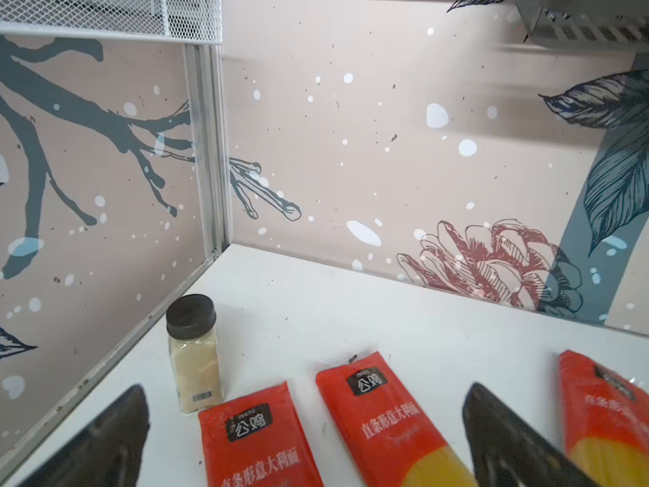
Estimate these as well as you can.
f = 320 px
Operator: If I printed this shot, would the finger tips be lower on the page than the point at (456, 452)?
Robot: no
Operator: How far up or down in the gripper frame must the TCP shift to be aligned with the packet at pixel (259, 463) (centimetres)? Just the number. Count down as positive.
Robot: +19.4
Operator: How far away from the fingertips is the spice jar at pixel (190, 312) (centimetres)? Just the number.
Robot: 22.0
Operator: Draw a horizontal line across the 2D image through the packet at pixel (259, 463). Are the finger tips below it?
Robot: no
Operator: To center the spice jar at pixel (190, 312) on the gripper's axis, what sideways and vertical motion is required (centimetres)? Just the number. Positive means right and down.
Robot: -9.9, +11.4
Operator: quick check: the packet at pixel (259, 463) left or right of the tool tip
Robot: left
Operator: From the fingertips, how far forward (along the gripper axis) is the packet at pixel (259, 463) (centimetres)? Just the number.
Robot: 8.5
